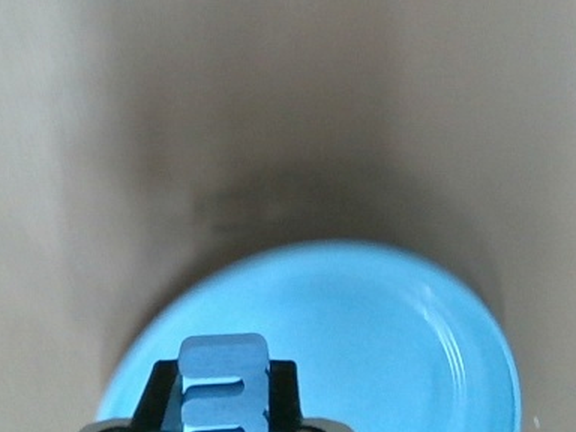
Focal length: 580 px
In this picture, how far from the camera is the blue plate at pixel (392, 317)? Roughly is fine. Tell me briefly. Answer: Somewhere near 27 cm.
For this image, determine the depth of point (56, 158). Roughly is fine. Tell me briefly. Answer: Looks like 23 cm.
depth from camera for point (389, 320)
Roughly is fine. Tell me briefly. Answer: 27 cm from the camera.
